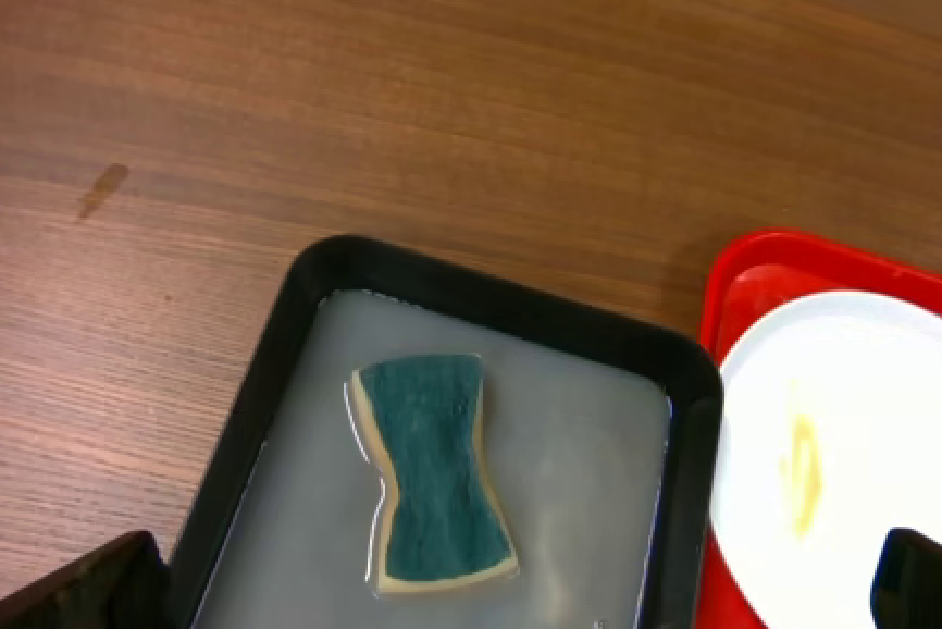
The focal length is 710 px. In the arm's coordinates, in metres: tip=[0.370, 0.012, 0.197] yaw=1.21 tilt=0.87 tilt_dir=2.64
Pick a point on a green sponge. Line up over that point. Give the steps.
Green sponge: at (442, 549)
Where the gripper would land: (431, 602)
Error right in the image ≈ 0.002 m
Error up in the image ≈ 0.018 m
Image right, in the arm's axes = (cos(yaw), sin(yaw)) = (cos(1.21), sin(1.21)) = (0.353, 0.936)
Image up, in the arm's axes = (-sin(yaw), cos(yaw)) = (-0.936, 0.353)
Move = error right × image right + error up × image up = 0.002 × (0.353, 0.936) + 0.018 × (-0.936, 0.353) = (-0.016, 0.008) m
Goal = tip + move = (0.370, 0.012) + (-0.016, 0.008) = (0.354, 0.020) m
Length of the move = √((-0.016)² + 0.008²) = 0.018 m
Lined up to begin with (within 0.02 m)? 0.018 < 0.02, so yes
